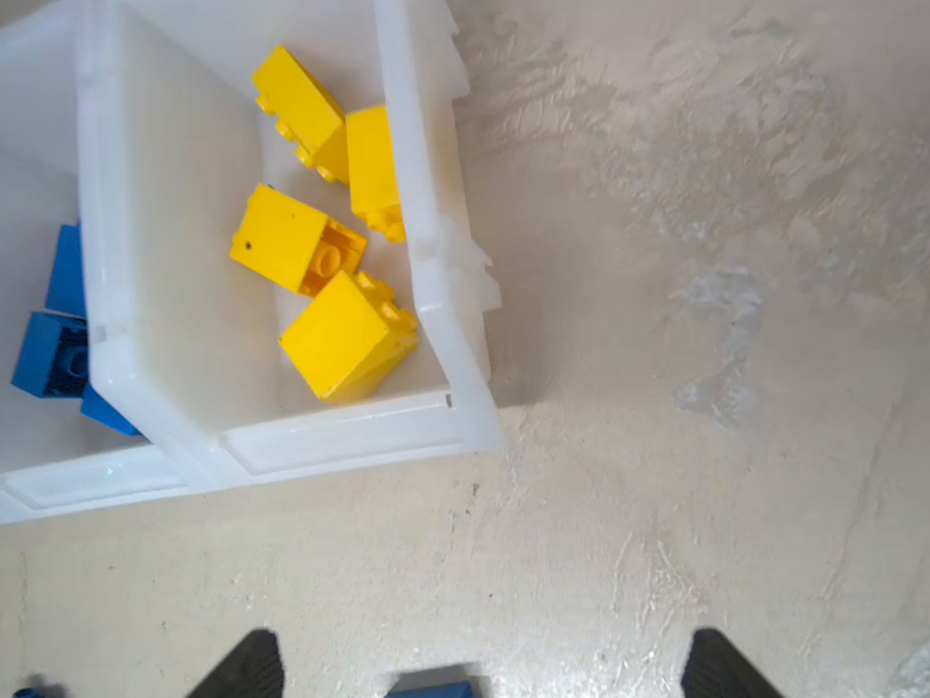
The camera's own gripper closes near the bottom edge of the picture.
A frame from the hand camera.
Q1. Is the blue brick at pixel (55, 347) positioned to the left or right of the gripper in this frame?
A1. Left

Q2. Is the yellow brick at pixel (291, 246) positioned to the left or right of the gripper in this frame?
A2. Left

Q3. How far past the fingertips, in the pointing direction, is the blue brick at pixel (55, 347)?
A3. 0.150 m

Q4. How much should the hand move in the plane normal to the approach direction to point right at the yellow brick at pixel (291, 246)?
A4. 0.074 m to the left, then 0.027 m up

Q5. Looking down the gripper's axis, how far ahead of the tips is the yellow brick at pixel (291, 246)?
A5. 0.152 m

